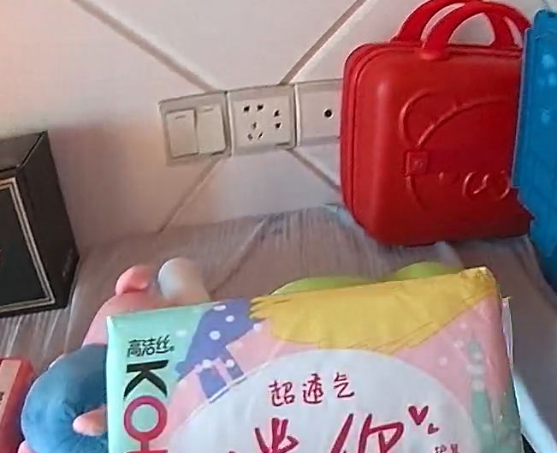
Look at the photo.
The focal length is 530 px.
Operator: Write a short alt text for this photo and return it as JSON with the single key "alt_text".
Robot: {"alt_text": "A colorful packet with Chinese writing in front of plush toys, with a red case and wall sockets behind"}
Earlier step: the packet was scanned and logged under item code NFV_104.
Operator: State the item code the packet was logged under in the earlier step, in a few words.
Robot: Item code NFV_104
Operator: is the camera less than 40 inches away from the point at column 522, row 86
Write 1 for yes and 0 for no.
Robot: 1
Operator: Can you tell how far the point at column 409, row 76 is from the camera? Answer in a sentence.
Robot: In camera coordinates, the point at column 409, row 76 has a depth of 20.0 inches.
Operator: The red toy suitcase at column 432, row 146 — depth? Answer in a sentence.
Robot: The camera sees the red toy suitcase at column 432, row 146 at a depth of 21.1 inches.
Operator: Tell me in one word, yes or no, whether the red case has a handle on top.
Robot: Yes
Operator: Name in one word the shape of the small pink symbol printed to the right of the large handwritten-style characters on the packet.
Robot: Heart
Operator: Report the depth value at the point at column 331, row 25. Answer in a sentence.
Robot: The z-distance from the camera to the point at column 331, row 25 is 24.0 inches.
